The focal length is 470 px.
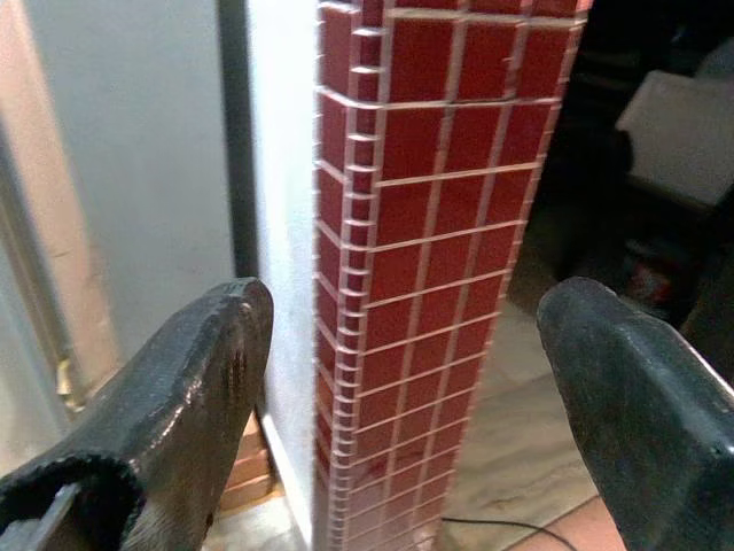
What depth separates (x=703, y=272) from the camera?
0.998 meters

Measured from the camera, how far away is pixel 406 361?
16.73 inches

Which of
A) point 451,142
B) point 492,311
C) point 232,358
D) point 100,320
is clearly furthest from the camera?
point 100,320

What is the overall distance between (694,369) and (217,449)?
0.071 metres

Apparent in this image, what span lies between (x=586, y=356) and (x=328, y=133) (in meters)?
0.277

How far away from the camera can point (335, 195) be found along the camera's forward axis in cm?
33.7

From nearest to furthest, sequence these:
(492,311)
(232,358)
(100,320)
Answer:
1. (232,358)
2. (492,311)
3. (100,320)

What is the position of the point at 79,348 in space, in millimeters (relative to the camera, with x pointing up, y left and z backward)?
(-113, 419, -675)

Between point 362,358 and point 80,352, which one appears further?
point 80,352

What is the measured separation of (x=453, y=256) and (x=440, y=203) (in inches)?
2.20

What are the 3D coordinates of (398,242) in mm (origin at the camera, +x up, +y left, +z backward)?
(21, -24, -343)

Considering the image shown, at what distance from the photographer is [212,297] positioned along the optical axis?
0.084 metres

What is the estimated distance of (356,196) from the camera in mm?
316

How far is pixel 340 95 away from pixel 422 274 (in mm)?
152

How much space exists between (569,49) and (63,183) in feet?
1.848

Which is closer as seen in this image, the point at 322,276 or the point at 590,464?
the point at 590,464

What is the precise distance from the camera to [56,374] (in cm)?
68.0

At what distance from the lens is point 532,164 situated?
0.368 m

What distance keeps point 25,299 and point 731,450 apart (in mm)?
738

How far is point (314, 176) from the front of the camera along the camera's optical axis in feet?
1.202

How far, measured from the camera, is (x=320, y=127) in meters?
0.336

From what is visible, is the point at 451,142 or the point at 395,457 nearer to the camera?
the point at 451,142

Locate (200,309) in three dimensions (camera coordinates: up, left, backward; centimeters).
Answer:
(-0.7, 2.9, -8.0)
